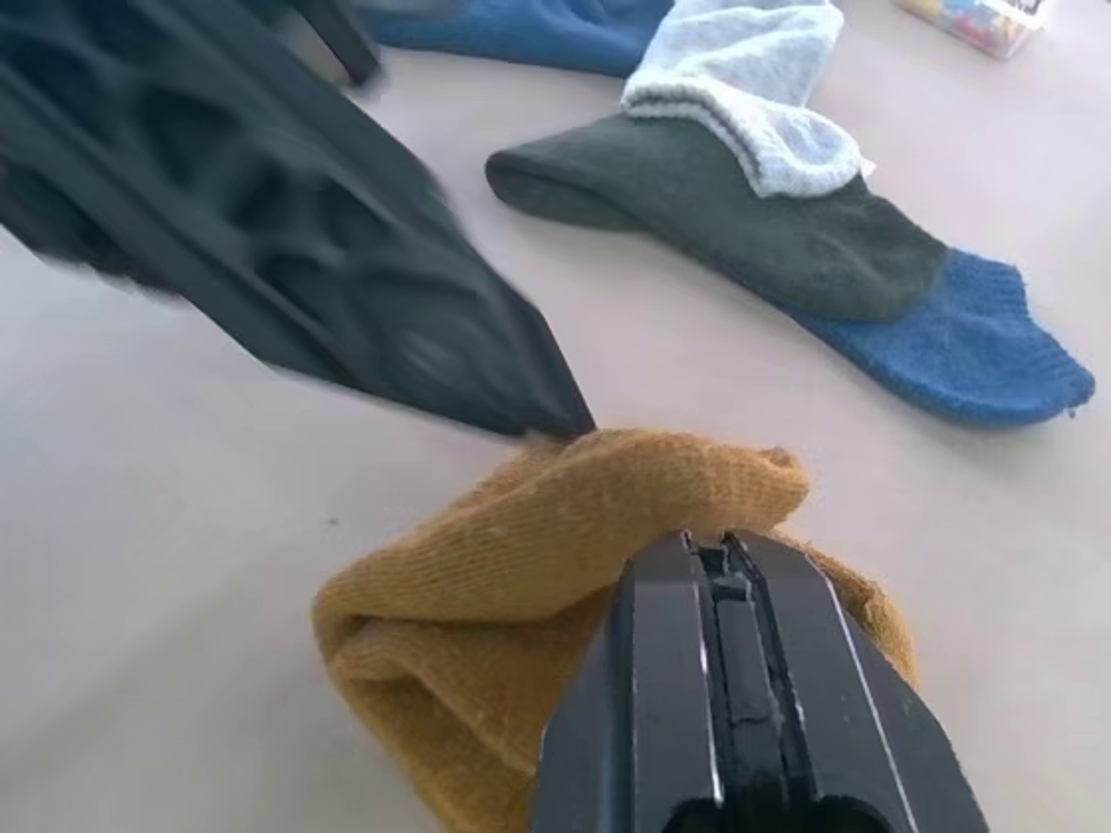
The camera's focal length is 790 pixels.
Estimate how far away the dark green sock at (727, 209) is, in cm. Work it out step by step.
Actual size ~ 14.1 cm
Edges: (528, 144), (933, 278)
Size in pixels = sqrt((933 - 528)**2 + (278 - 144)**2) = 427 px
Distance from the camera = focal length * actual size / size in pixels = 790 * 14.1 / 427 = 26.1 cm
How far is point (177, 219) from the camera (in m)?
0.08
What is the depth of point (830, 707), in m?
0.06
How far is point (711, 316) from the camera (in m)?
0.25
